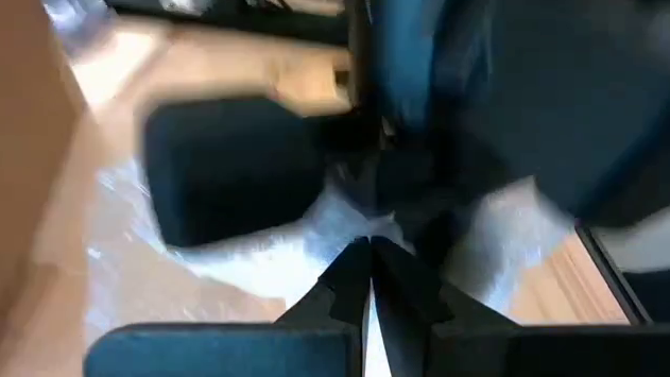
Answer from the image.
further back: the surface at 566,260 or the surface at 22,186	The surface at 566,260
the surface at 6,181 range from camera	20.1cm
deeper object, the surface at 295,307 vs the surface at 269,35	The surface at 269,35
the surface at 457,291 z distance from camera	6.8cm
